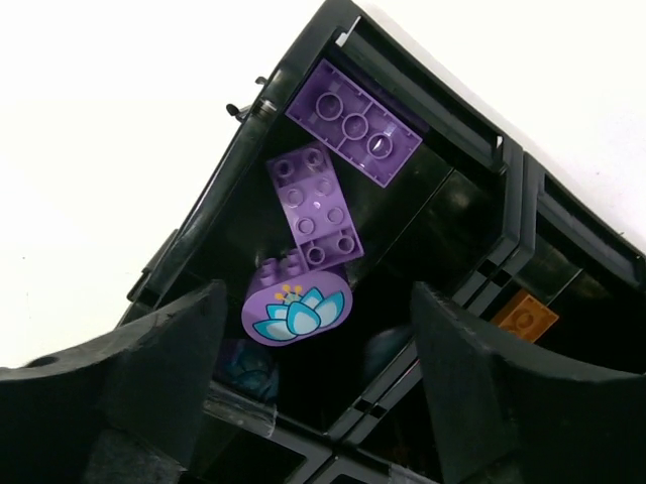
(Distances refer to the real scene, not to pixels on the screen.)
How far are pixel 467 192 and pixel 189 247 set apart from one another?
0.525ft

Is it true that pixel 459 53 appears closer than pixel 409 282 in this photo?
Yes

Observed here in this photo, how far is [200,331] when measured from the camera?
4.72 inches

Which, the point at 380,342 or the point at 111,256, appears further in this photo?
the point at 111,256

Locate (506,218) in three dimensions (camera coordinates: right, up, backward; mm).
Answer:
(76, 9, -172)

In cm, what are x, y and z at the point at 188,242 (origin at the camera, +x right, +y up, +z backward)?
(-5.5, -0.1, -15.4)

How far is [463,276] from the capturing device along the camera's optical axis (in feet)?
0.57

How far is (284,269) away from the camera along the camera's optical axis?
22.4cm

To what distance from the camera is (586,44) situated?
21.6cm

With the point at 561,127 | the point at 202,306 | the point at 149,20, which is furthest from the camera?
the point at 561,127

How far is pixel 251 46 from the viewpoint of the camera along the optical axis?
0.655ft

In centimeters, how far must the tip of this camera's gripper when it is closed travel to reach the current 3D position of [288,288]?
6.9

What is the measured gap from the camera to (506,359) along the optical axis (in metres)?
0.07

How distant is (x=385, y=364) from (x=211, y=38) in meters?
0.18

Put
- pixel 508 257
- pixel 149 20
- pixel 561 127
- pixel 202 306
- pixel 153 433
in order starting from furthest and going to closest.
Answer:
pixel 561 127 → pixel 149 20 → pixel 508 257 → pixel 202 306 → pixel 153 433

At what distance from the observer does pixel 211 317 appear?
13.0cm

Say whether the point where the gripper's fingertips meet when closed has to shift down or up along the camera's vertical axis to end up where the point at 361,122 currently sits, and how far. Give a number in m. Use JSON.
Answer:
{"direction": "up", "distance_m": 0.077}

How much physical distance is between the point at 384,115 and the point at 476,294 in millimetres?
97

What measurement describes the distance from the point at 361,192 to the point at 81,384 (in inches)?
7.24

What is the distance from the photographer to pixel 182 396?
106mm

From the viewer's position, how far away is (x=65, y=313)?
245mm

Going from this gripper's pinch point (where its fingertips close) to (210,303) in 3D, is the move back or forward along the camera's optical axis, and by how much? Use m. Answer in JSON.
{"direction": "back", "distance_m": 0.019}

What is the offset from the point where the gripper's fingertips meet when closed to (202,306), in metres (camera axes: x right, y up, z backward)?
(-0.034, -0.002, 0.027)

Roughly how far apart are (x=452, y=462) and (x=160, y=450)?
2.77 inches

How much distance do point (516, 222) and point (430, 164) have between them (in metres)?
0.07

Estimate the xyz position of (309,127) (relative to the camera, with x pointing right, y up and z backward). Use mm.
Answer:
(-11, 55, -195)

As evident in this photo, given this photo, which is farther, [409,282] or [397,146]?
[409,282]
